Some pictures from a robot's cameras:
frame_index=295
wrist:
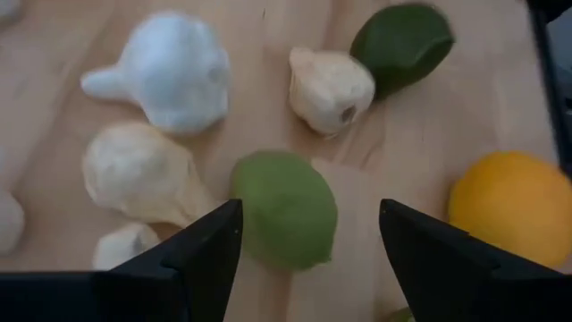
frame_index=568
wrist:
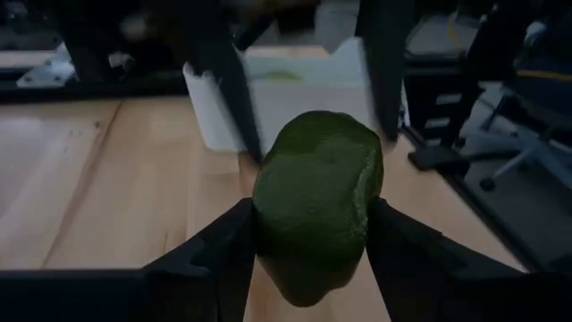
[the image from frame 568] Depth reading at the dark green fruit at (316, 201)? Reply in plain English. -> Maybe 9.4 cm.
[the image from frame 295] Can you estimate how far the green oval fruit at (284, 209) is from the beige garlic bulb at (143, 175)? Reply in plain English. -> About 6.8 cm.
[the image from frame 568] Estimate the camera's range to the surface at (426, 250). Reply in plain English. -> It's about 6.8 cm away.
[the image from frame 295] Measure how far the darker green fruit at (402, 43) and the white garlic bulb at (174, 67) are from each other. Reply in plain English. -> Around 12.5 cm.
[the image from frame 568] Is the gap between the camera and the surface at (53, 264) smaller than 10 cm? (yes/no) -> no
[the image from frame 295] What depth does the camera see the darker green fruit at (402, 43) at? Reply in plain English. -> Depth: 16.5 cm.
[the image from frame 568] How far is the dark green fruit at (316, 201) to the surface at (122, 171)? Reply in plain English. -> Somewhere around 23.9 cm.
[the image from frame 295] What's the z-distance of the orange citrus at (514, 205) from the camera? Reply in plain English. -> That's 14.1 cm.
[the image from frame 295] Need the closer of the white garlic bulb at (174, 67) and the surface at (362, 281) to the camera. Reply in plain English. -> The white garlic bulb at (174, 67) is nearer the lens.
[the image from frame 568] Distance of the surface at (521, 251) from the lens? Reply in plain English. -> 21.6 cm, roughly.
